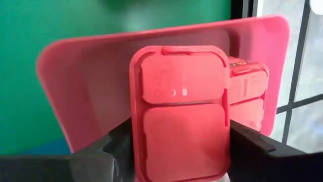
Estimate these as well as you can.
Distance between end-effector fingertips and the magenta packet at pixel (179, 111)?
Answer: The distance from the fingertips to the magenta packet at pixel (179, 111) is 39mm.
